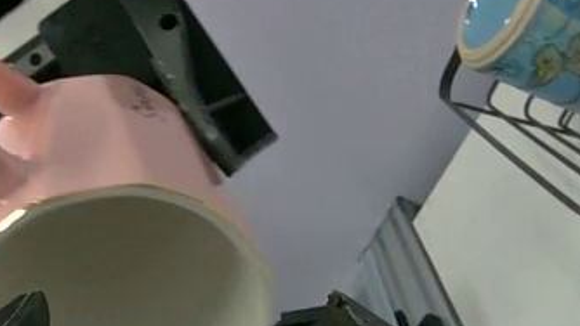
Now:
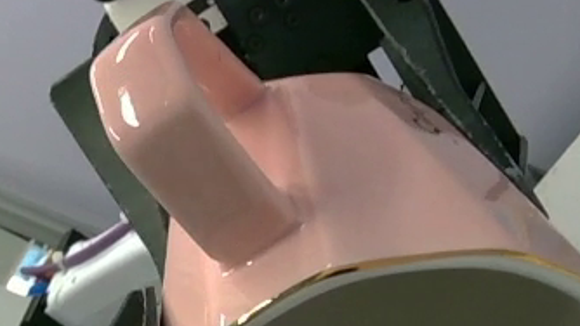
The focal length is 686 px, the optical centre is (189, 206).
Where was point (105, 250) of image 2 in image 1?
hidden
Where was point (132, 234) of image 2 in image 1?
hidden
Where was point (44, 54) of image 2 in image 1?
out of view
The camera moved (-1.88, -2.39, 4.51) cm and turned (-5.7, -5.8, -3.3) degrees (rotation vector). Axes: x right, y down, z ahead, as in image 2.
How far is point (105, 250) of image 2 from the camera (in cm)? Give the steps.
Same point in image 1: hidden, so can't triangulate
Estimated depth ≈ 47.4 cm
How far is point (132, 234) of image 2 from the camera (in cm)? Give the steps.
Same point in image 1: hidden, so can't triangulate
Estimated depth ≈ 45.1 cm
